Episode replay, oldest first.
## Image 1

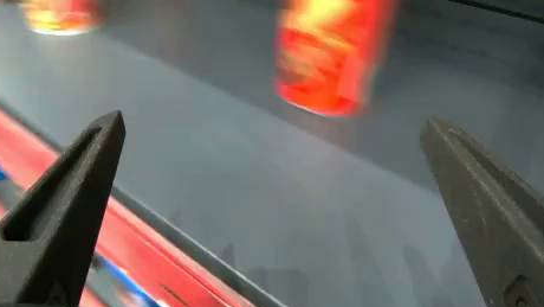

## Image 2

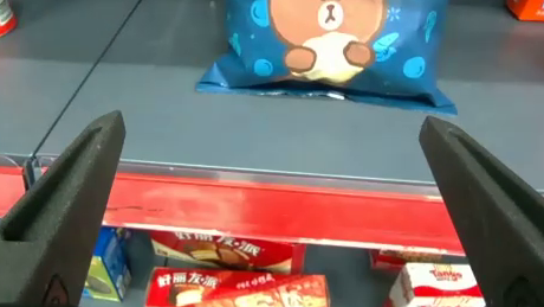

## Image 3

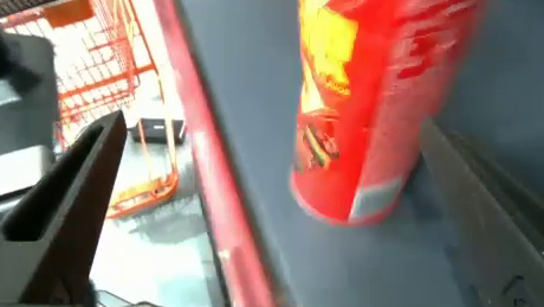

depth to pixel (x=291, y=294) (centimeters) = 21.4
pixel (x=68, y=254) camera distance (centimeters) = 8.1
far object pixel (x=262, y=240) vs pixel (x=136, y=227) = pixel (x=136, y=227)
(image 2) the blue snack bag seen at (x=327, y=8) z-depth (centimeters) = 27.4
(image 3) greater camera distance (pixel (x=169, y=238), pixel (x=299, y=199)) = pixel (x=169, y=238)
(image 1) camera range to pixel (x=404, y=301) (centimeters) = 23.2
